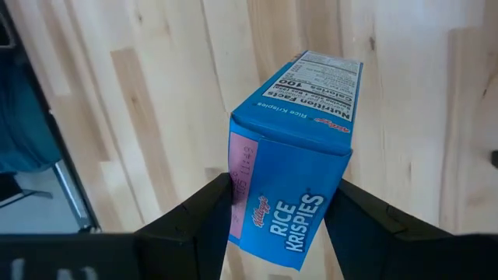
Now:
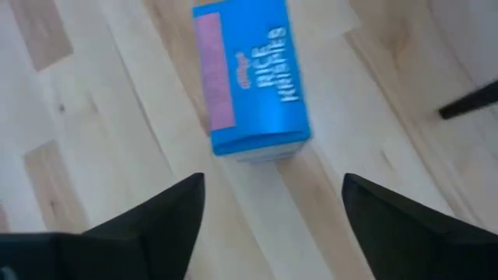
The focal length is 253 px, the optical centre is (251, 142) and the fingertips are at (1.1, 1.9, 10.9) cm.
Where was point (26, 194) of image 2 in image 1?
[115, 86]
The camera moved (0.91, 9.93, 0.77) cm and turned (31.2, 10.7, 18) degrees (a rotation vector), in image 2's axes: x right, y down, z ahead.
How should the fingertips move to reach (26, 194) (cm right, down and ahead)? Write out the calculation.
In image 1: (115, 86)
Lens distortion: small
With the camera's turn undone = (115, 86) rotated by (-31.2, -10.7, -18) degrees = (41, 294)
Disparity in y = 294 - 194 = 100 px
Pixels from centre = 294 - 142 = 152 px
Depth = (focal length * move down - pixels from centre * move ahead) / disparity = (253 * 9.93 - 152 * 0.77) / 100 = (2512.29 - 117.04) / 100 = 2395.25 / 100 = 24.0 cm
Right of the camera ≈ -21.7 cm
Down from the camera ≈ 5.0 cm
From the fingertips = (right, down, depth) - fingertips = (-21.7, 5.0, 24.0) - (1.1, 1.9, 10.9) = (-22.8, 3.1, 13.1) cm
Between the fingers? no
